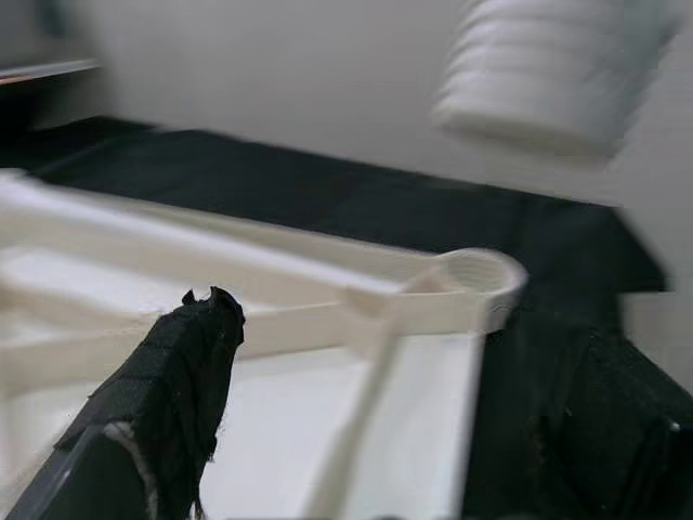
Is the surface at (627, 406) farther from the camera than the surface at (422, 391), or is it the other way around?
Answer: The surface at (422, 391)
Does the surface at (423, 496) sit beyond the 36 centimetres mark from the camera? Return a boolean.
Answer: False
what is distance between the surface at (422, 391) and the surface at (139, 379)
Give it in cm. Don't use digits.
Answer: Twenty centimetres
